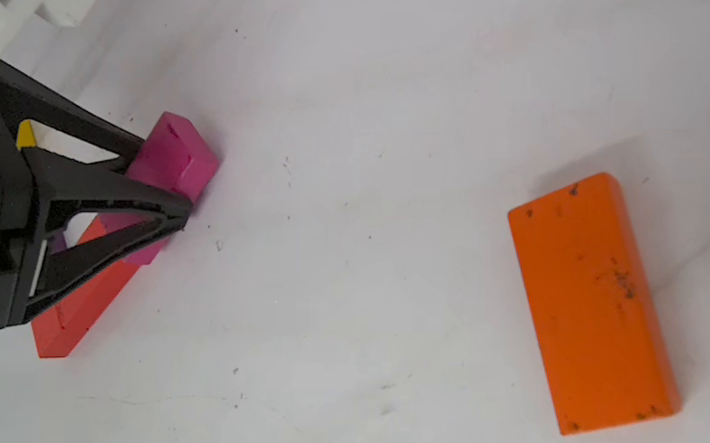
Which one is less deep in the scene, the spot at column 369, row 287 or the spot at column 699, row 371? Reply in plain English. Going with the spot at column 699, row 371.
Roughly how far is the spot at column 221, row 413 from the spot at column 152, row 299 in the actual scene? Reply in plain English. Around 2.7 in.
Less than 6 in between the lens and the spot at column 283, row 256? nope
